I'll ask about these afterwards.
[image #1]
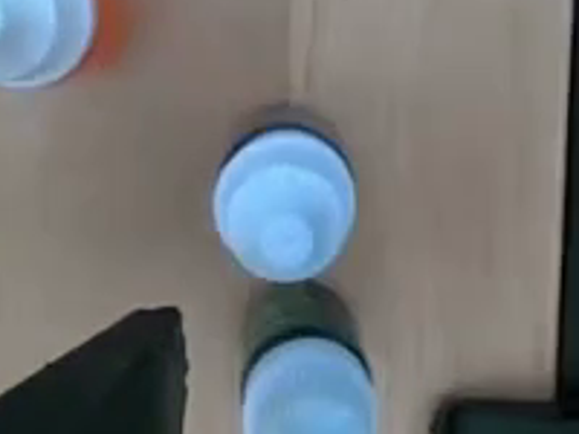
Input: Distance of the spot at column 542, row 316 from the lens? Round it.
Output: 6 inches.
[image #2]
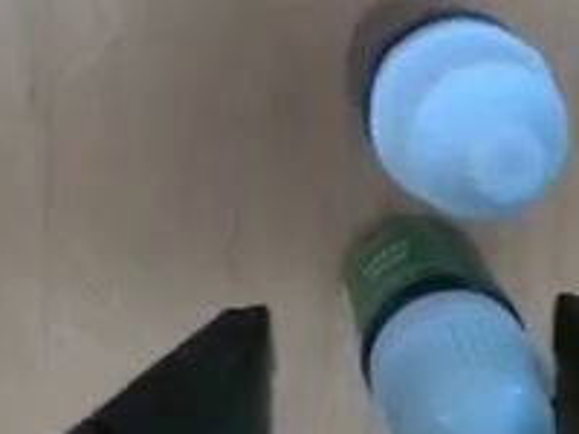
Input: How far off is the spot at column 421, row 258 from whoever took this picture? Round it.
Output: 4 inches.
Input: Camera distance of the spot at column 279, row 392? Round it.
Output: 5 inches.
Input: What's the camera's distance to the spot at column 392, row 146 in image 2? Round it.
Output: 3 inches.
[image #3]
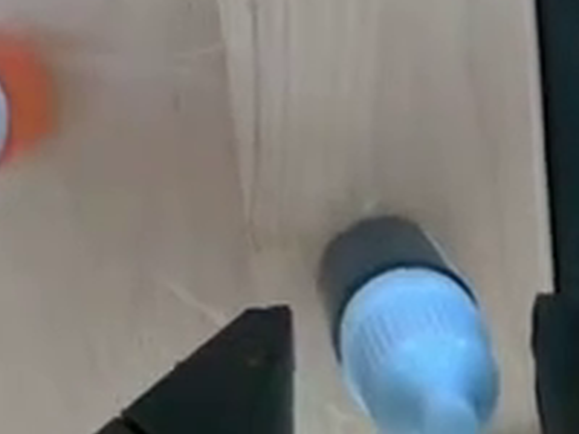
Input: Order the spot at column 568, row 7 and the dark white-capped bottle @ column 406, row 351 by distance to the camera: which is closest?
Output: The dark white-capped bottle @ column 406, row 351.
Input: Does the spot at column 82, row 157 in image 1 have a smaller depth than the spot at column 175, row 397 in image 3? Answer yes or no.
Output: No.
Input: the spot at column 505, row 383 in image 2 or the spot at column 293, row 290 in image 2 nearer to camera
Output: The spot at column 505, row 383 in image 2.
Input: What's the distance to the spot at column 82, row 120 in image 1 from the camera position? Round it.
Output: 6 inches.
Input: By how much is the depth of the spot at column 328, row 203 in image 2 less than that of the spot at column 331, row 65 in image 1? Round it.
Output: 1 inch.
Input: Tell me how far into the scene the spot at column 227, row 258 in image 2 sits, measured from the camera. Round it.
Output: 5 inches.
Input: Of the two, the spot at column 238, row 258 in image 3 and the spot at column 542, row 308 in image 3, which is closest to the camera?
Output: The spot at column 542, row 308 in image 3.
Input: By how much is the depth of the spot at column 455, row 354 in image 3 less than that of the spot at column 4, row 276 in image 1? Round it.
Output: 2 inches.
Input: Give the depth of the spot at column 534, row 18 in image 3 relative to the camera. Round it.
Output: 5 inches.
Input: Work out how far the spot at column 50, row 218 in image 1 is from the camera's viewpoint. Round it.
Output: 6 inches.
